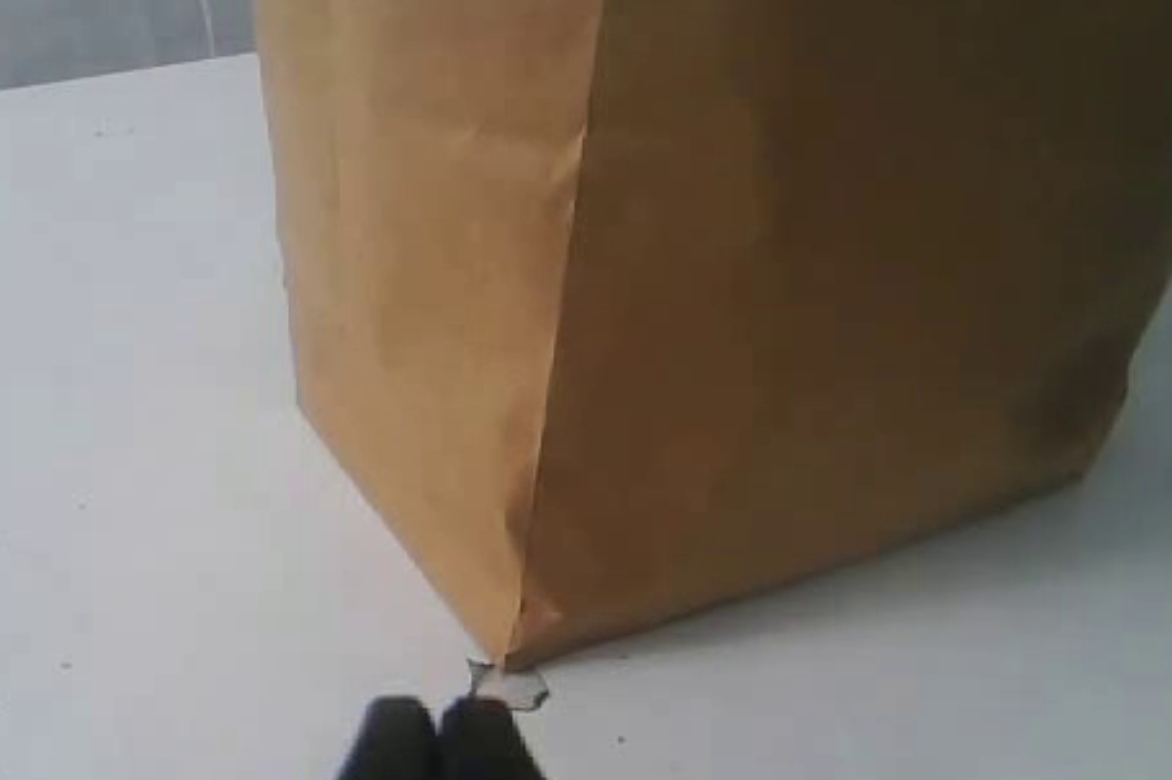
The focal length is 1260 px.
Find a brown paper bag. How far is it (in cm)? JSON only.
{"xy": [735, 232], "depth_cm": 25.7}
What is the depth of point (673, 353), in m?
0.271
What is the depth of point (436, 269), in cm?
28.5
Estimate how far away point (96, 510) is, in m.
0.382
